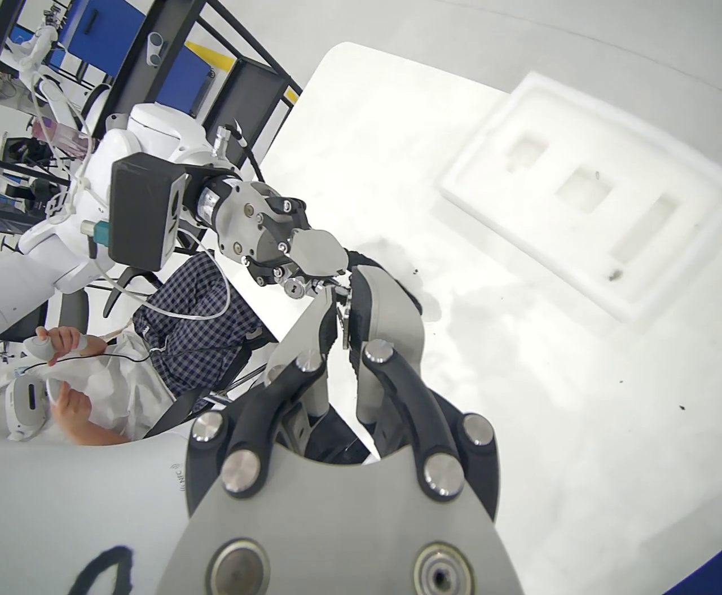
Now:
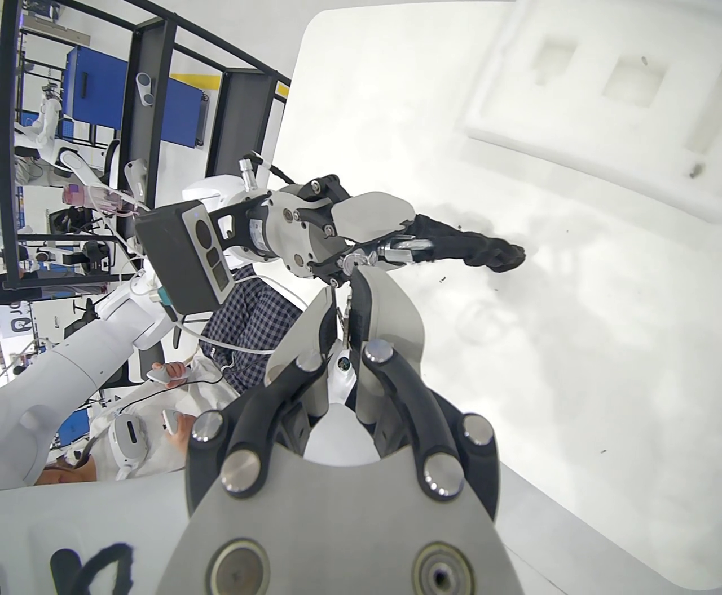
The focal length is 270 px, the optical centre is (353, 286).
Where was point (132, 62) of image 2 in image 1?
[149, 19]
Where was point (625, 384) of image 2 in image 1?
[523, 442]
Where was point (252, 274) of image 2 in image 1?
[210, 260]
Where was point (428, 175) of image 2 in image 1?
[401, 217]
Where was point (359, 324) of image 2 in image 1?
on the gripper
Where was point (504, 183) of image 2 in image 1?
[462, 243]
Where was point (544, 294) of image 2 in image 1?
[473, 348]
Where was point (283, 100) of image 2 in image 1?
[289, 105]
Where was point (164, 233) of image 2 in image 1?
moved
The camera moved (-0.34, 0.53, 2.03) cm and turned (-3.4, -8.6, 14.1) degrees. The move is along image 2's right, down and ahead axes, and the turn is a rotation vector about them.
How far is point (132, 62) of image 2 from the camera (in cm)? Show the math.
Same point in image 1: (149, 19)
Lens distortion: too large to triangulate
Depth ≈ 82.5 cm
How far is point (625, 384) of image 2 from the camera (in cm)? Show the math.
Same point in image 1: (523, 442)
Lens distortion: too large to triangulate
Depth ≈ 30.4 cm
